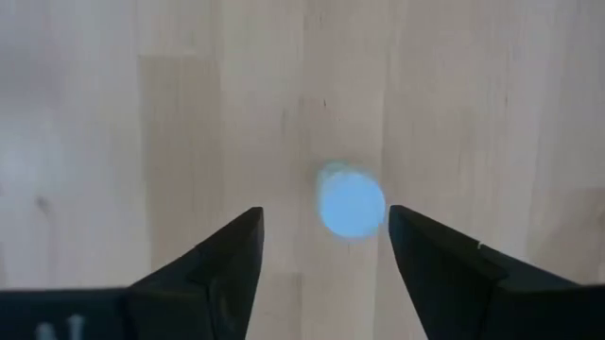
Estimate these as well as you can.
Question: How far is the spot at (325,296) from me, looking through this camera? A rough figure will do.
Answer: 0.20 meters.

Question: What's the camera's distance to the white cap at (352,204)? A rough figure will do.
Answer: 0.13 meters.

Question: Let me know whether the spot at (358,255) is farther from the camera than 0.1 meters. (yes/no)
Answer: Yes.

Question: For this image, is the camera closer to the spot at (498,203) or not, when compared with the spot at (345,219)? (yes/no)
Answer: No.

Question: What's the distance between the white cap at (352,204) and the spot at (448,278)? A rough figure will do.
Answer: 0.06 meters.

Question: If I'm looking through this camera, how far away is the spot at (448,278)? A rough figure will do.
Answer: 0.08 meters.

Question: Need depth of the spot at (434,121) from the camera. A rough figure will do.
Answer: 0.18 meters.

